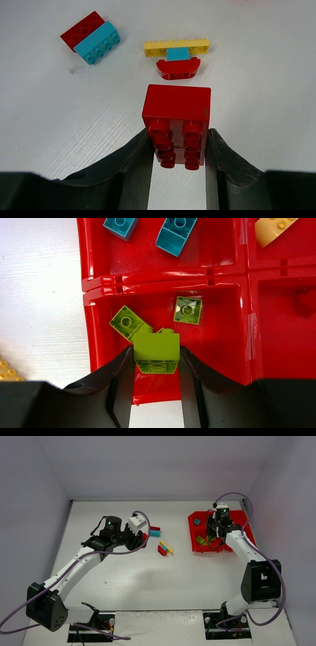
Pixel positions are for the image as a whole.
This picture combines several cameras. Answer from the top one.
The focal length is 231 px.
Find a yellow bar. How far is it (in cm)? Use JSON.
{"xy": [176, 45], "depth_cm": 32.7}
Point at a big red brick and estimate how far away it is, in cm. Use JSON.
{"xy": [176, 109], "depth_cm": 10.5}
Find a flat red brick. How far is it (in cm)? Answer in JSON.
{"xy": [81, 27], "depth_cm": 33.3}
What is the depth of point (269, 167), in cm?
33.9
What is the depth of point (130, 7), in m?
0.364
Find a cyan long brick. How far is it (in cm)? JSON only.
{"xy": [100, 42], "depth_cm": 32.0}
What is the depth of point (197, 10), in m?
0.372
